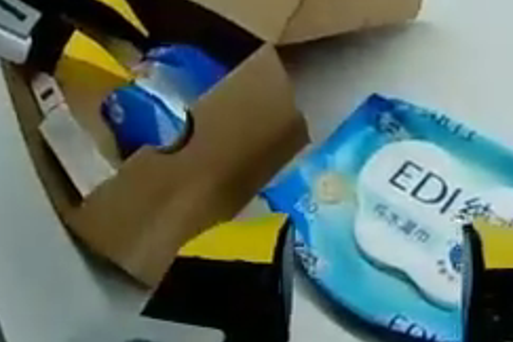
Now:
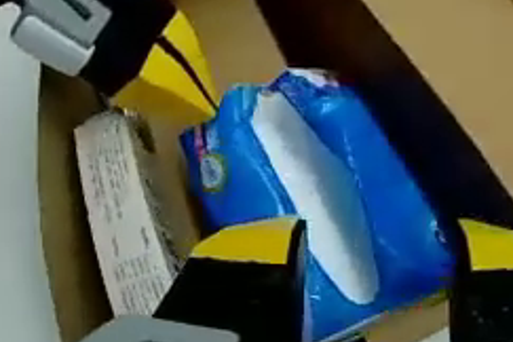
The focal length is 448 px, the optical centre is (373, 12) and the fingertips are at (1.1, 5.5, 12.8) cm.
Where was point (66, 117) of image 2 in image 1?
[30, 123]
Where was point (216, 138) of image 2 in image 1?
[116, 96]
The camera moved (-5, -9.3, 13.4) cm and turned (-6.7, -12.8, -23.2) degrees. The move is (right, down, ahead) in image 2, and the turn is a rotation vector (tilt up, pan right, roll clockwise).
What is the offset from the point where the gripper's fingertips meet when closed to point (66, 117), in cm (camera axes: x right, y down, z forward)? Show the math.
In image 1: (30, 123)
Lens distortion: too large to triangulate
Depth ≈ 17.2 cm
Right of the camera ≈ -14.6 cm
Down from the camera ≈ 5.0 cm
Offset = (right, down, depth) - fingertips = (-14.6, 5.0, 17.2) - (1.1, 5.5, 12.8) = (-15.7, -0.5, 4.4) cm
If I closed now, would that point be between the fingertips? no
